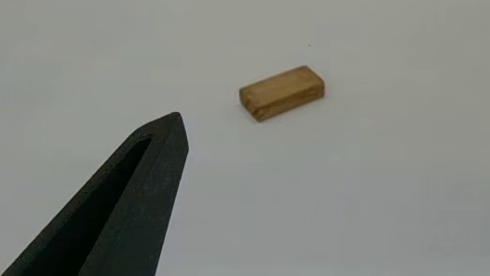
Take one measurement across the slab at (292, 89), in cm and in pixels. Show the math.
Physical size ≈ 6.9 cm
Opposite edges: (244, 107), (321, 79)
Size in pixels = √((321 - 244)² + (107 - 79)²) = 82 px
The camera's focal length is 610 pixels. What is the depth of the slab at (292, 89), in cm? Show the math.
Distance from the camera = focal length × physical size / size in pixels = 610 × 6.9 / 82 = 51.3 cm
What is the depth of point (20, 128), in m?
0.482
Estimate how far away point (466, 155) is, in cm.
46.1
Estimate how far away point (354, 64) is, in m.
0.545
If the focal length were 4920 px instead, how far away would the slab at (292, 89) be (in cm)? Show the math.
Distance from the camera = focal length × physical size / size in pixels = 4920 × 6.9 / 82 = 414.0 cm
